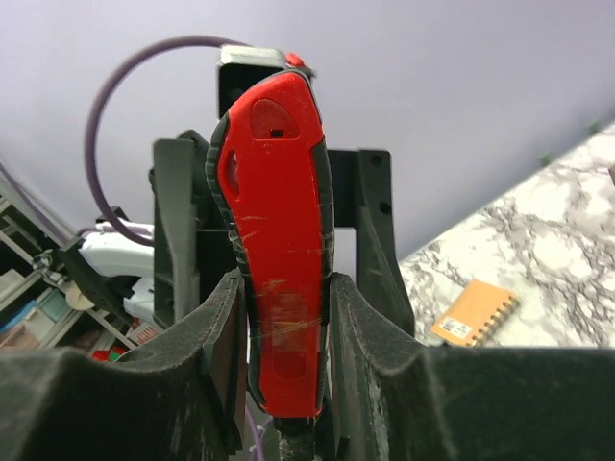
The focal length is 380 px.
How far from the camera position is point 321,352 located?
0.15 m

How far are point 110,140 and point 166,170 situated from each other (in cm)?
58.4

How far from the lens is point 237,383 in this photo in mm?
109

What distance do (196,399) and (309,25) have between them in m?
0.69

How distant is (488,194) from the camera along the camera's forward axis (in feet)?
2.52

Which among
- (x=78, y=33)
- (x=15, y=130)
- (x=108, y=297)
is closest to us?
(x=108, y=297)

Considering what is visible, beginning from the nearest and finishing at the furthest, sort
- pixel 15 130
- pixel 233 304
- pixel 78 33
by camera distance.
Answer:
pixel 233 304, pixel 78 33, pixel 15 130

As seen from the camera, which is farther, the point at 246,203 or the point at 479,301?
the point at 479,301

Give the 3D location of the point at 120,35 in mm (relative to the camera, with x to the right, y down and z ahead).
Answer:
(-319, -333, 625)

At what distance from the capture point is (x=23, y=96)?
0.65 metres

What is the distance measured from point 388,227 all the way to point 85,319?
8.728 ft

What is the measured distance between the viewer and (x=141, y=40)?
630 mm

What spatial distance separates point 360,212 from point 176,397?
16.5 cm

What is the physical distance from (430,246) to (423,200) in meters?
0.10

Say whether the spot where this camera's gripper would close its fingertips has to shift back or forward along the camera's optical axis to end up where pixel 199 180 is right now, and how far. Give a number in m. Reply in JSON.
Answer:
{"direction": "forward", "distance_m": 0.058}

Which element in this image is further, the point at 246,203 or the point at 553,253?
the point at 553,253

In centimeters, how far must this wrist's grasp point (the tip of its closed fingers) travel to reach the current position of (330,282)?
1.8

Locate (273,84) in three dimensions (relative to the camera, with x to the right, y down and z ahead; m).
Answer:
(-0.011, -0.043, 0.107)

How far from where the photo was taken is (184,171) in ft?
0.66

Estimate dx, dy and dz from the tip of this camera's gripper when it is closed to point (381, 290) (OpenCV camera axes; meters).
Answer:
(0.040, 0.008, 0.030)

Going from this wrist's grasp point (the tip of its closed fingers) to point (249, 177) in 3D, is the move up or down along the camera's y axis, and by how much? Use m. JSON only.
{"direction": "up", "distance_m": 0.037}

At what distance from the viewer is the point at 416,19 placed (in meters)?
0.64

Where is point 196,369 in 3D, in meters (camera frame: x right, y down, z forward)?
(-0.022, 0.026, 0.071)

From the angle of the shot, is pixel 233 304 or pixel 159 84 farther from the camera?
pixel 159 84

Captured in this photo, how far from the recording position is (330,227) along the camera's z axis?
0.13 metres

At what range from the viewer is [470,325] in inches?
19.90

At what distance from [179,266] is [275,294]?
0.178 feet
